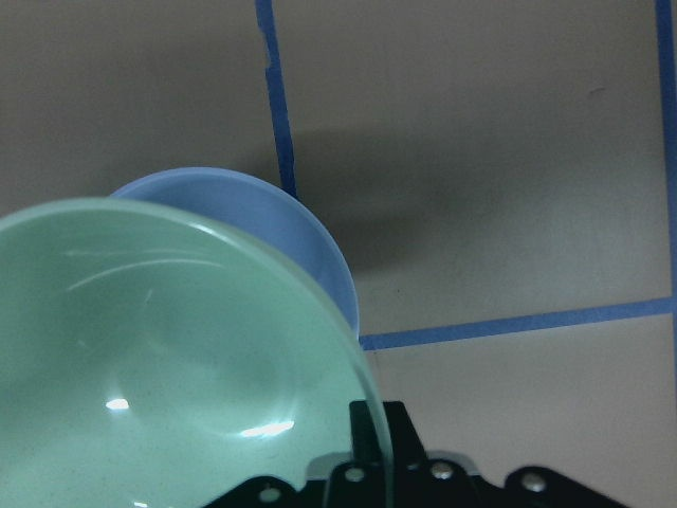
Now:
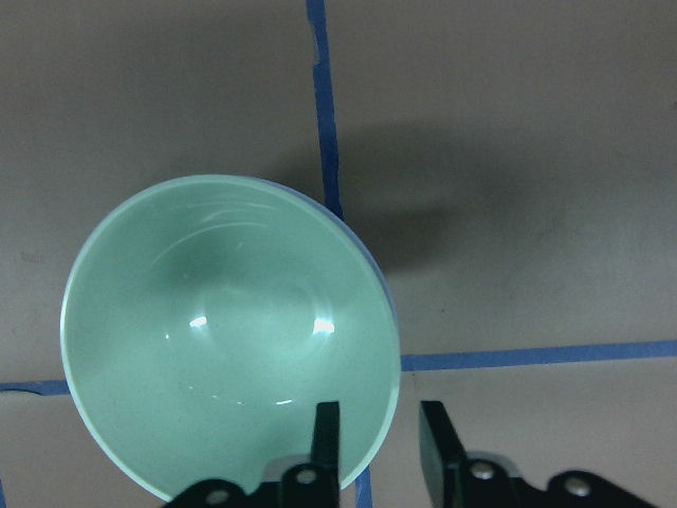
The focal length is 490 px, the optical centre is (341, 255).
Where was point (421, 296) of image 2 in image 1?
[377, 279]
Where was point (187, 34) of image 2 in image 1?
[146, 44]
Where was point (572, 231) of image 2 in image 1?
[510, 211]
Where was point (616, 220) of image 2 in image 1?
[547, 199]
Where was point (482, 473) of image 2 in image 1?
on the gripper
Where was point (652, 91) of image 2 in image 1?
[569, 83]
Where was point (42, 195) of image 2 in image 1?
[9, 200]
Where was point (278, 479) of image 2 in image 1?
on the gripper
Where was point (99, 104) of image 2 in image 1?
[63, 111]
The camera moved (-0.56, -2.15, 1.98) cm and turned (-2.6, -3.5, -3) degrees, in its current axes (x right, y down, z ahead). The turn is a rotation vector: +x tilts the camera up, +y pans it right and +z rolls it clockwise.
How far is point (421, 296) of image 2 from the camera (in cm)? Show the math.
Same point in image 1: (377, 279)
Lens distortion: small
With the camera's turn undone = (377, 279) rotated by (2.6, 3.5, 3) degrees = (406, 259)
Disparity in y = 259 - 296 = -37 px
Pixels from centre = 259 - 255 = 4 px
Depth = (focal length × move down - pixels from centre × move ahead) / disparity = (490 × (-2.15) - 4 × 1.98) / (-37) = (-1053.5 - 7.92) / (-37) = -1061.42 / (-37) = 28.7 cm
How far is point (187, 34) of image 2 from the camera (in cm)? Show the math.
Same point in image 1: (146, 44)
Lens distortion: small
With the camera's turn undone = (146, 44) rotated by (2.6, 3.5, 3) degrees = (188, 13)
Disparity in y = 13 - 34 = -21 px
Pixels from centre = 13 - 255 = -242 px
Depth = (focal length × move down - pixels from centre × move ahead) / disparity = (490 × (-2.15) - (-242) × 1.98) / (-21) = (-1053.5 - (-479.16)) / (-21) = -574.34 / (-21) = 27.3 cm
